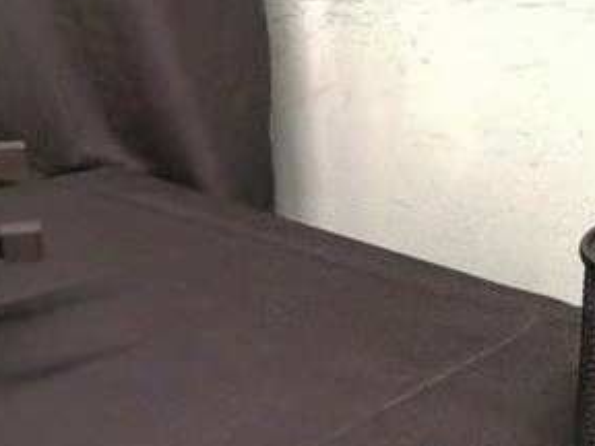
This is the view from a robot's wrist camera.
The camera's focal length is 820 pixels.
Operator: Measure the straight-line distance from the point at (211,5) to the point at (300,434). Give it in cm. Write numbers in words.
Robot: Sixty-two centimetres.
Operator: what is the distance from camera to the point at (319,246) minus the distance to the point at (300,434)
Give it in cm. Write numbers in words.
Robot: Twenty-four centimetres.
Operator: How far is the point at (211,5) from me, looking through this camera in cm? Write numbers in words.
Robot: Eighty-eight centimetres.
